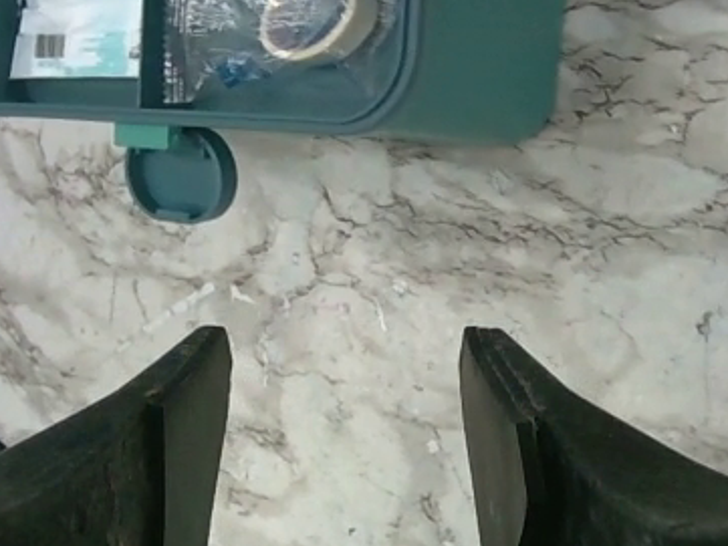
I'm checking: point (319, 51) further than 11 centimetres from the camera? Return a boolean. true
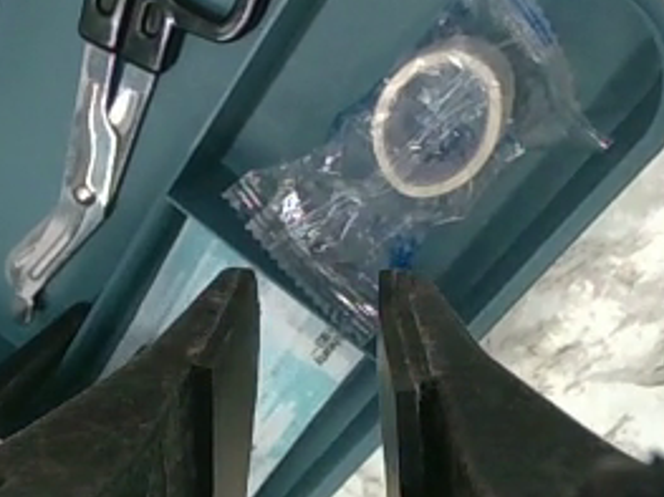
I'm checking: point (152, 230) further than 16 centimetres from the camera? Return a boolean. true
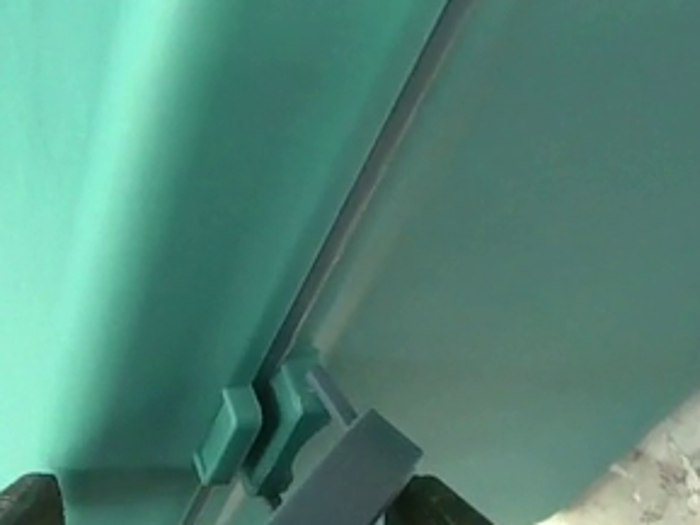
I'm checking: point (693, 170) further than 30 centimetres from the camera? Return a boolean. false
